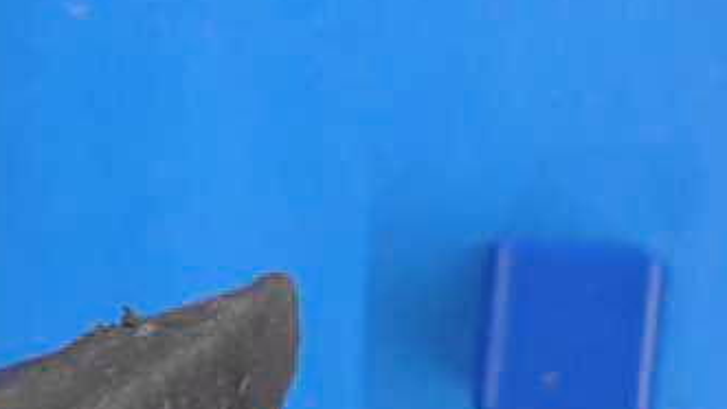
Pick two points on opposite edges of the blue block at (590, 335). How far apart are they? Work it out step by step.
True size ≈ 4.0 cm
Opposite edges: (478, 326), (656, 341)
Size in pixels = √((656 - 478)² + (341 - 326)²) = 179 px
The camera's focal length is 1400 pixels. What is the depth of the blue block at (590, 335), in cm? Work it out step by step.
Depth = focal length · true size / size in pixels = 1400 · 4.0 / 179 = 31.3 cm
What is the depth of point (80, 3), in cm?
34.0
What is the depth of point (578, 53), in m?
0.345
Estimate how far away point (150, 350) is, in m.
0.130
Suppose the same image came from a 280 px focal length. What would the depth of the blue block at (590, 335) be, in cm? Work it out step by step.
Depth = focal length · true size / size in pixels = 280 · 4.0 / 179 = 6.3 cm
